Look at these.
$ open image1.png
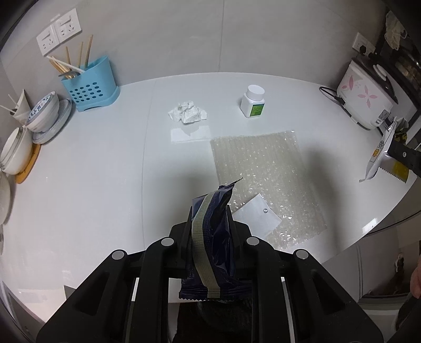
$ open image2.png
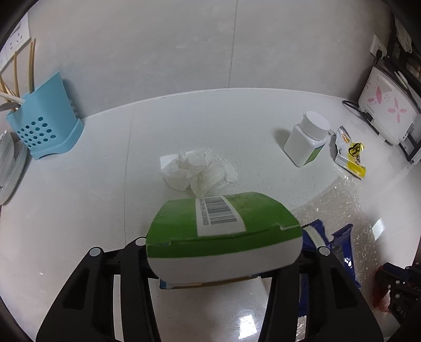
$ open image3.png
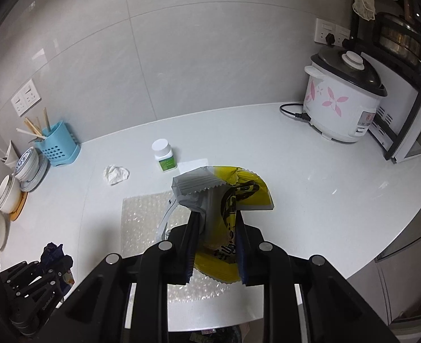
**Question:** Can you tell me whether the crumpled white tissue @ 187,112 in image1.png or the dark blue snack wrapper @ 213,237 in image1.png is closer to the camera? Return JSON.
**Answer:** {"estimate": "dark blue snack wrapper"}

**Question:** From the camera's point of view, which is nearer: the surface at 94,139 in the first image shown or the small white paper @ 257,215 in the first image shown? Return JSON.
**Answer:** {"estimate": "small white paper @ 257,215 in the first image shown"}

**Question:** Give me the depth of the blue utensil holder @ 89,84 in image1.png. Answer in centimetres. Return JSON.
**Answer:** {"estimate_cm": 29.1}

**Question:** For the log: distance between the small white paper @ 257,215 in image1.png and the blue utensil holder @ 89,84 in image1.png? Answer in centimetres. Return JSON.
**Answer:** {"estimate_cm": 49.1}

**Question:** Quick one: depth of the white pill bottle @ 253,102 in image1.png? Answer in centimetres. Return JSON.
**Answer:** {"estimate_cm": 30.4}

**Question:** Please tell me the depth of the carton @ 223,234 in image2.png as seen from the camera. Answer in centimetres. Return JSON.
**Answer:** {"estimate_cm": 5.8}

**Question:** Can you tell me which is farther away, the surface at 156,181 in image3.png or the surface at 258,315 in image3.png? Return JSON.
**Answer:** {"estimate": "surface at 156,181 in image3.png"}

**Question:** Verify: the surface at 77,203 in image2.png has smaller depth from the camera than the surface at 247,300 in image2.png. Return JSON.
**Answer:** {"estimate": false}

